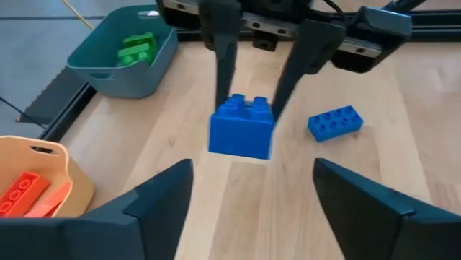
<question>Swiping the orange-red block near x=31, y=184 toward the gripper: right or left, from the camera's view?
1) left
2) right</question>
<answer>2</answer>
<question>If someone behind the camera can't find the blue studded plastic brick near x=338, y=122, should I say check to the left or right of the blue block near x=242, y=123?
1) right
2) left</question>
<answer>1</answer>
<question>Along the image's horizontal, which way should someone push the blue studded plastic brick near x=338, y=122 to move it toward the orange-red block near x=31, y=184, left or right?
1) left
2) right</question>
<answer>1</answer>
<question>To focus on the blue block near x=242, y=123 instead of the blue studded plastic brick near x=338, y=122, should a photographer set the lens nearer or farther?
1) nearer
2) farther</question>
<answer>1</answer>
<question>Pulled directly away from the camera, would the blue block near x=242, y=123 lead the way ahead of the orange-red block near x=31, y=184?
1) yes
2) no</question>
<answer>2</answer>
